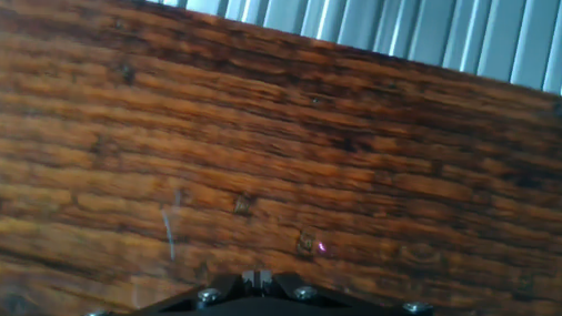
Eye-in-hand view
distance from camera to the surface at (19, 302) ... 491 mm
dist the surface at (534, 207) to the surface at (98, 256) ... 449 mm
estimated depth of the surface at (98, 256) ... 495 mm
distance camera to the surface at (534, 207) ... 535 mm
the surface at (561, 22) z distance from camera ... 529 mm
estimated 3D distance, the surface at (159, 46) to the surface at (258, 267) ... 243 mm
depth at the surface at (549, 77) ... 531 mm
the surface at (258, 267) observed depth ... 511 mm
